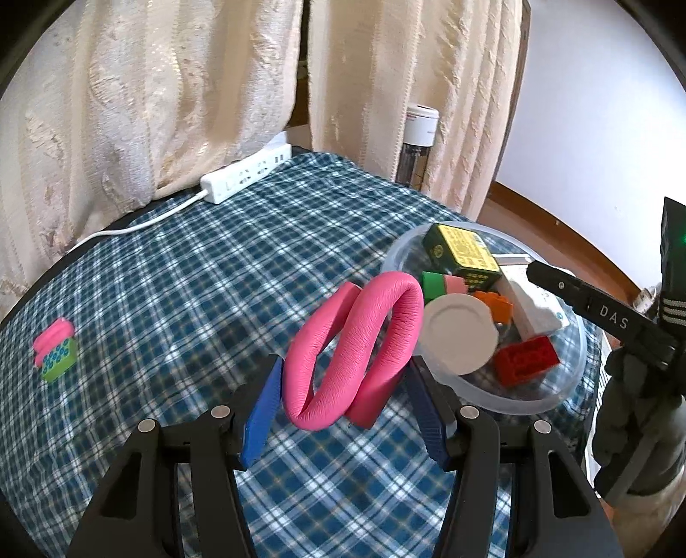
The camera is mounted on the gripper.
Along the camera's viewing axis, the plaid cloth located at 171,279 is 24cm out.
Looking through the camera, the white power strip located at 246,173 is about 37cm away.
The z-distance from the camera to the surface at 314,140 is 50cm.
From the lens, the surface at 299,515 is about 12cm away.
In camera coordinates, the surface at 485,116 has a depth of 91cm.
